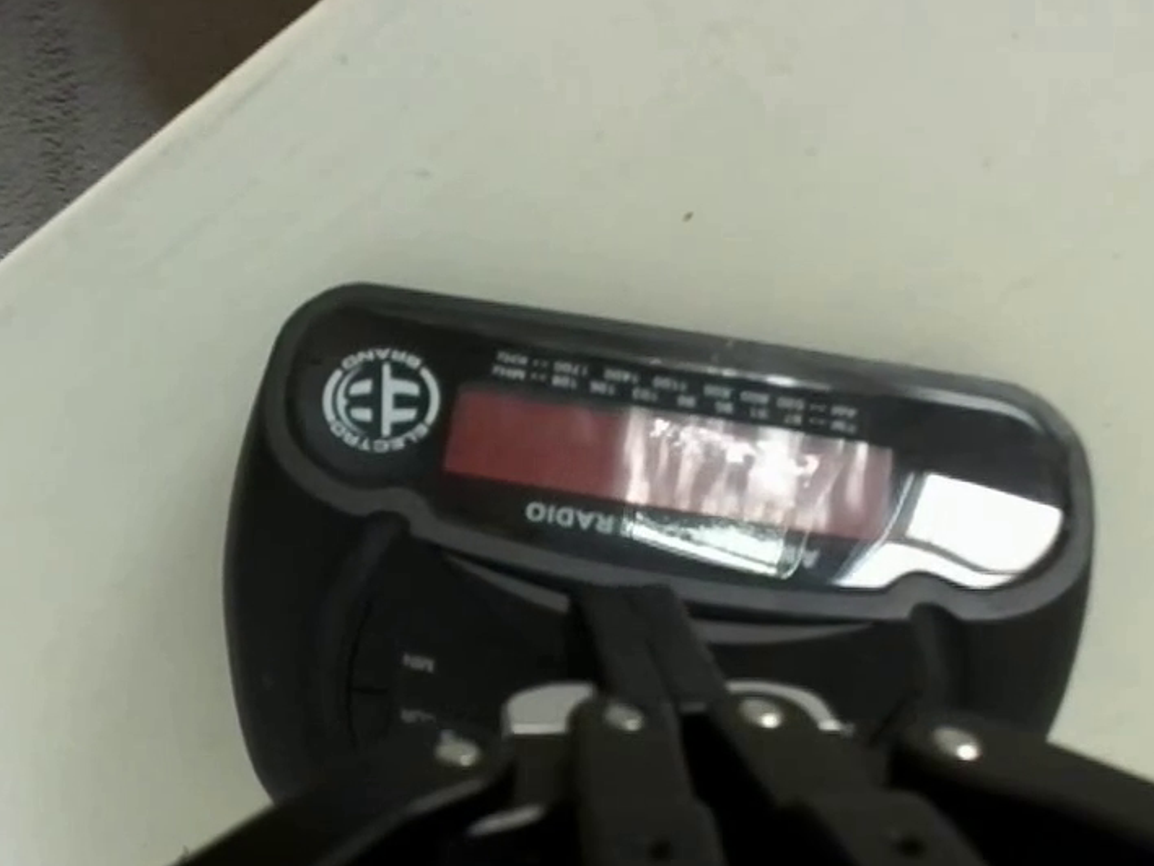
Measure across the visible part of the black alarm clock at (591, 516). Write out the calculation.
Actual size ≈ 13.6 cm
Edges: (226, 548), (1085, 475)
Size in the image = √((1085 − 226)² + (548 − 475)²) = 862 px
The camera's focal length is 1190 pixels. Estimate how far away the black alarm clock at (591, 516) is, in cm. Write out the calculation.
Depth = focal length × actual size / size in the image = 1190 × 13.6 / 862 = 18.8 cm
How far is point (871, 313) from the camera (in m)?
0.203
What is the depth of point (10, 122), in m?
0.872
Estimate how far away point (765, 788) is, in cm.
11.2
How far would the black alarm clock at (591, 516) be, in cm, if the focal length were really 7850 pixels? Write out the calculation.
Depth = focal length × actual size / size in the image = 7850 × 13.6 / 862 = 123.9 cm
